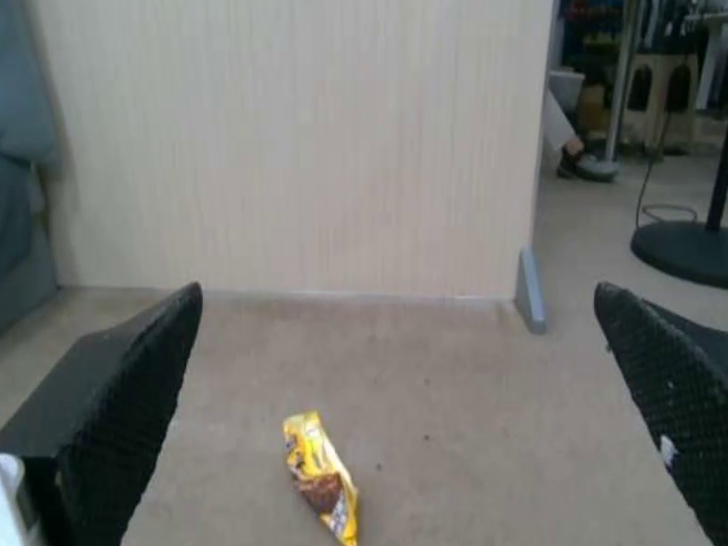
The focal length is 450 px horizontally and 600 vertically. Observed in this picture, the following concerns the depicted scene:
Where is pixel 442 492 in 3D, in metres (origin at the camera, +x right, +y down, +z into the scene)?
(0.113, 0.238, 0.643)

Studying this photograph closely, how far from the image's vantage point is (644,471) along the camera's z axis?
68.0 centimetres

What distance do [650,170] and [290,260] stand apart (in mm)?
2254

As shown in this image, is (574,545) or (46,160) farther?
(46,160)

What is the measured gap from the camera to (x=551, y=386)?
862mm

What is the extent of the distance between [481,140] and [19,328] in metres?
1.132

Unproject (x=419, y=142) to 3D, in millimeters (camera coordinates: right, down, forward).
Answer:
(127, -227, 1061)

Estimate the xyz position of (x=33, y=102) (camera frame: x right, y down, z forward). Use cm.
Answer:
(-74.7, -28.9, 100.6)

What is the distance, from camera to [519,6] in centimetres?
95.5

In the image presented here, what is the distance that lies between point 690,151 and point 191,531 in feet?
11.399

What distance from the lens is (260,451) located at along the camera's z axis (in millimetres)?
709

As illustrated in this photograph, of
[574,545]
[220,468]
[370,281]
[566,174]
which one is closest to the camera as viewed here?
[574,545]

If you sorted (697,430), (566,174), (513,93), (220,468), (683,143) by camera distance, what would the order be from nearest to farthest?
(697,430)
(220,468)
(513,93)
(566,174)
(683,143)

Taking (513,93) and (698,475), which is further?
(513,93)

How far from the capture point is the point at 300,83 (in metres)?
1.033

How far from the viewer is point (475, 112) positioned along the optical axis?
1032 millimetres

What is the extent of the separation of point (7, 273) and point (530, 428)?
1138 mm

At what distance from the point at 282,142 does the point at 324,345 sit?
15.00 inches

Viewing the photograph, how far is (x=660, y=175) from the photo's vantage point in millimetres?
2384

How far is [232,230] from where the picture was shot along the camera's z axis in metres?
1.159

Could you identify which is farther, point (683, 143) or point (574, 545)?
point (683, 143)

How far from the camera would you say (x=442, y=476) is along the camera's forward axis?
0.670m

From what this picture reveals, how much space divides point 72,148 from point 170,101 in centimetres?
28.1
